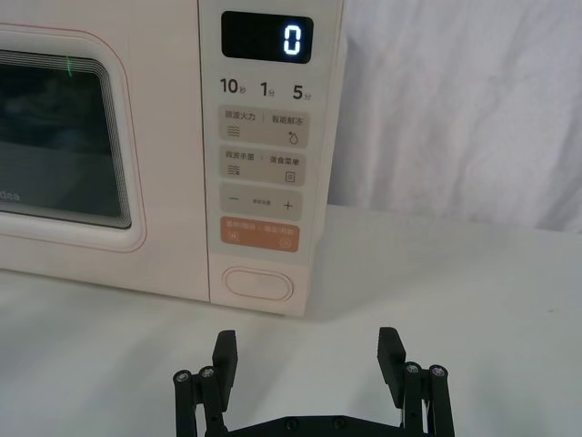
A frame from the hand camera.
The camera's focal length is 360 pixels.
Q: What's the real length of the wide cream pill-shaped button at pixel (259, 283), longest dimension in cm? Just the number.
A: 5.6
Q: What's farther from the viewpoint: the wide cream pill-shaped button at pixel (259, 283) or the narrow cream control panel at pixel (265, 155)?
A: wide cream pill-shaped button
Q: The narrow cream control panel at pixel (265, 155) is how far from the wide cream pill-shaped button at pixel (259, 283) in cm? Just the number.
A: 10.5
